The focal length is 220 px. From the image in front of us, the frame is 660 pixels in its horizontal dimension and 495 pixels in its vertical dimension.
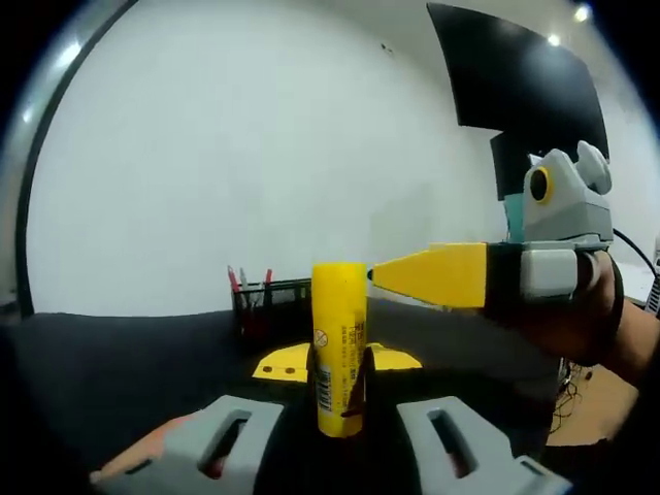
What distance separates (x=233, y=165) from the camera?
564 mm

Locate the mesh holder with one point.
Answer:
(270, 298)

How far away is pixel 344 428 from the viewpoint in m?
0.094

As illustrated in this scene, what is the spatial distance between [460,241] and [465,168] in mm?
676

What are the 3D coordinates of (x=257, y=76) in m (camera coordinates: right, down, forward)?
(-0.281, -0.626, 0.576)

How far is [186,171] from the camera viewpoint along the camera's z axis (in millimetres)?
481

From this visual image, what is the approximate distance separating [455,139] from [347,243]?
1436 mm

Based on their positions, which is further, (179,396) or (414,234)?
(414,234)

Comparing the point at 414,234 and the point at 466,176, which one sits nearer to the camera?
the point at 414,234

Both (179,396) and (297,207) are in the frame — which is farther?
(297,207)

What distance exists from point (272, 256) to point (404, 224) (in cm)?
64.2

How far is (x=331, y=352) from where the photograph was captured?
0.325ft

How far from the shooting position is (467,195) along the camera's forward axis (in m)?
1.485

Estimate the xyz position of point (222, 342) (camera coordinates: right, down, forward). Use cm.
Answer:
(-21.0, 17.7, 34.2)

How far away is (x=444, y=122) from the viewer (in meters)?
1.341

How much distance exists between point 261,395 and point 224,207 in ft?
1.948

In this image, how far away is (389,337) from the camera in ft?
1.211

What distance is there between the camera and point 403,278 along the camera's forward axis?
0.282 feet
